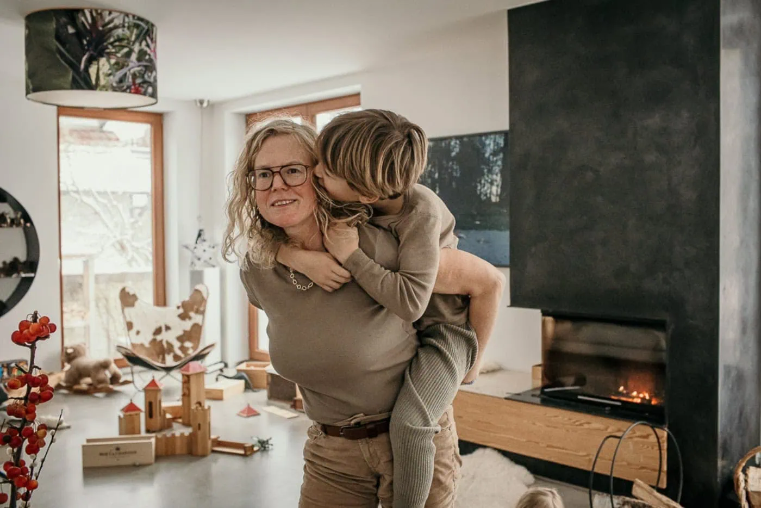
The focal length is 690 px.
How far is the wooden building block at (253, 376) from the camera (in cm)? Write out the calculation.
Endpoints: (235, 367), (267, 367)
True size ≈ 28.1 cm
Size in the image = 267 - 235 = 32 px
Depth = focal length * true size / size in the image = 690 * 28.1 / 32 = 605.9 cm
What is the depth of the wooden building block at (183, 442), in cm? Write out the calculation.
Endpoints: (183, 432), (182, 455)
True size ≈ 14.3 cm
Size in the image = sqrt((183 - 182)^2 + (455 - 432)^2) = 23 px
Depth = focal length * true size / size in the image = 690 * 14.3 / 23 = 429.0 cm
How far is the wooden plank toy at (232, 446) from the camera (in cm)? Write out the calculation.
Endpoints: (211, 443), (258, 450)
True size ≈ 30.0 cm
Size in the image = sqrt((258 - 211)^2 + (450 - 443)^2) = 48 px
Depth = focal length * true size / size in the image = 690 * 30.0 / 48 = 431.2 cm
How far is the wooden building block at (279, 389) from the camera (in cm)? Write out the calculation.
Endpoints: (275, 373), (275, 401)
True size ≈ 22.9 cm
Size in the image = 401 - 373 = 28 px
Depth = focal length * true size / size in the image = 690 * 22.9 / 28 = 564.3 cm
